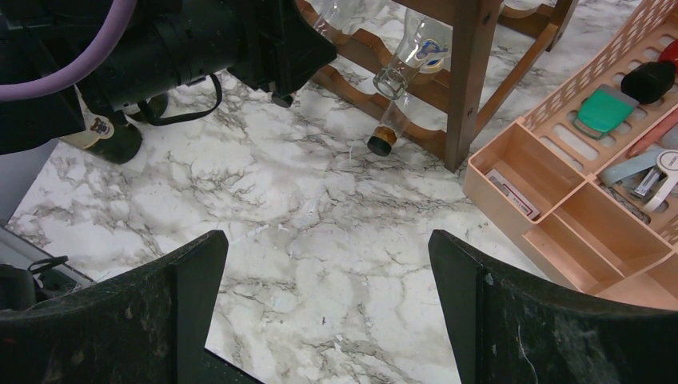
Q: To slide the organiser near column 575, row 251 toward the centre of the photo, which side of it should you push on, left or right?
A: right
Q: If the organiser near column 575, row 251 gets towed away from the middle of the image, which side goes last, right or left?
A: left
